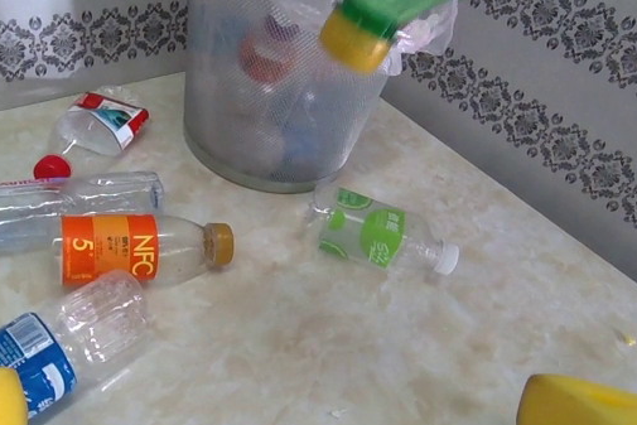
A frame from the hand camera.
How far sideways must you move the gripper to be aligned with the bin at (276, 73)? Answer in a sentence.

For the fingers to line up with the bin, the hand should shift 0.4 centimetres to the right.

what's the side-to-side gap from the fingers to the blue-labelled bottle
Answer in a sentence.

The left-right offset of the blue-labelled bottle with respect to the end effector is 14.5 centimetres to the left.

What forward advance puts the fingertips level with the bin? Answer in a sentence.

The approach-axis offset between the TCP and the bin is 40.6 centimetres.

